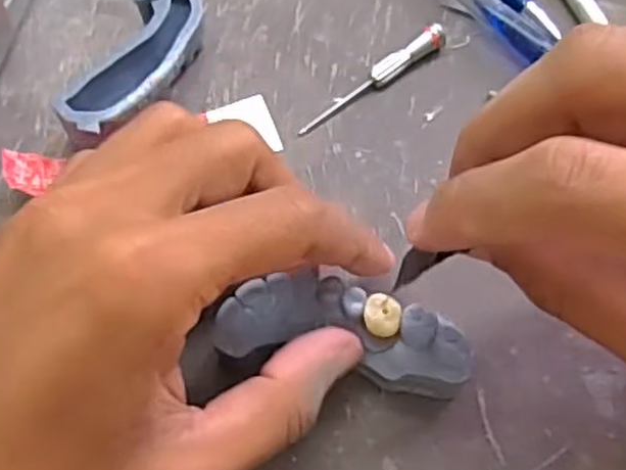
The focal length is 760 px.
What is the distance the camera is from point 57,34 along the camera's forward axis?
0.273 m

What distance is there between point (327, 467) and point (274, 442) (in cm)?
3.0

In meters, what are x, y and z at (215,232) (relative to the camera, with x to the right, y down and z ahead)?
(-0.021, 0.000, 0.167)

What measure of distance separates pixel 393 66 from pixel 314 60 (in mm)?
29

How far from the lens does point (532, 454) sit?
0.678 ft

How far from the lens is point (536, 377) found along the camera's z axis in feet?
0.709

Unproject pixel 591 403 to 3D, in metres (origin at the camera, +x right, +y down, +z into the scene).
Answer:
(0.080, 0.048, 0.213)

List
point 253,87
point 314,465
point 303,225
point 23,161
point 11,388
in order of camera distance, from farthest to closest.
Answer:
point 253,87, point 23,161, point 314,465, point 303,225, point 11,388

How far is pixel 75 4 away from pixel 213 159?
12.5 centimetres

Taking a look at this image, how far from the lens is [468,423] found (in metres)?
0.212

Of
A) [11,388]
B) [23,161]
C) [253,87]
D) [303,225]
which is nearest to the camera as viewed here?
[11,388]

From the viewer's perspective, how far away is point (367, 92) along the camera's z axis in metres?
0.258

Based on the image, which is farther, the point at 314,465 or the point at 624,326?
the point at 314,465

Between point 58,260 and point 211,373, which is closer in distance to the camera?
point 58,260

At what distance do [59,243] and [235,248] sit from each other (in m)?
0.037

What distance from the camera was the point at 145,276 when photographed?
0.514 feet

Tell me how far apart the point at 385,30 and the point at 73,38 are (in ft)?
0.358

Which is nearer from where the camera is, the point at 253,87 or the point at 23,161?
the point at 23,161

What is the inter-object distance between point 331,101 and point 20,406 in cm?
14.4

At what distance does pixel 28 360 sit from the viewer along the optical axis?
155mm

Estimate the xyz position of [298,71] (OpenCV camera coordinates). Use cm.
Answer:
(-0.5, -5.6, 26.5)

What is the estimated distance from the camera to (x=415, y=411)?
21.3 centimetres

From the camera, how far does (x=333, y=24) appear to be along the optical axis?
27.2cm
